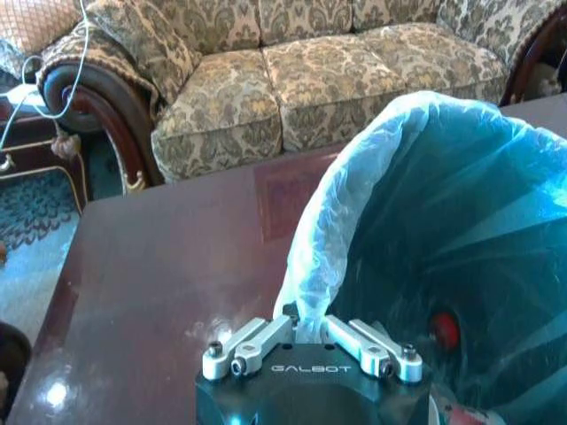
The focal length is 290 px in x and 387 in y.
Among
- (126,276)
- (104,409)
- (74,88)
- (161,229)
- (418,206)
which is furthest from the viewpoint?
(74,88)

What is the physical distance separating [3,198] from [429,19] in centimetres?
256.7

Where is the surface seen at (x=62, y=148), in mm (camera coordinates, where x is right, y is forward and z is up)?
(-882, 1119, 193)

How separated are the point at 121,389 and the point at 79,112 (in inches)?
36.38

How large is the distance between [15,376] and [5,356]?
67mm

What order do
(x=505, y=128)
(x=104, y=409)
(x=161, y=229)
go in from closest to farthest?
(x=505, y=128)
(x=104, y=409)
(x=161, y=229)

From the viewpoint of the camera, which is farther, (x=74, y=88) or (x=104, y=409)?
(x=74, y=88)

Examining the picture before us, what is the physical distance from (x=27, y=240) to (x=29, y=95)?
2.039 ft

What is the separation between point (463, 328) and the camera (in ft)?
1.023

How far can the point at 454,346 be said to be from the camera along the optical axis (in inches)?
12.33

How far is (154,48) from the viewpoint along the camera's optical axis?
1.160m

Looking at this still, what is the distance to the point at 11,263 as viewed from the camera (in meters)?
1.356

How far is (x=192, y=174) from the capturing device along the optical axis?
119.3cm

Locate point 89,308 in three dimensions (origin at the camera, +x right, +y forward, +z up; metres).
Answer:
(-0.403, 0.580, -0.144)

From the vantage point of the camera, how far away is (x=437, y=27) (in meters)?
1.599

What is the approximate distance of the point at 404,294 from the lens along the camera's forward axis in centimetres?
32.9

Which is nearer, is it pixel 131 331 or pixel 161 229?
pixel 131 331

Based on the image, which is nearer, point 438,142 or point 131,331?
point 438,142

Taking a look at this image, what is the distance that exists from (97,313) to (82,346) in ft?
0.179

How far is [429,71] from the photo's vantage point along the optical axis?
1.284 metres

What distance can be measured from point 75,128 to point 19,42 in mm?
419

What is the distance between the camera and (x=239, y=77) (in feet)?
4.313

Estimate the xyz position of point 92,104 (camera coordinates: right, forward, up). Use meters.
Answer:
(-0.712, 1.044, 0.301)
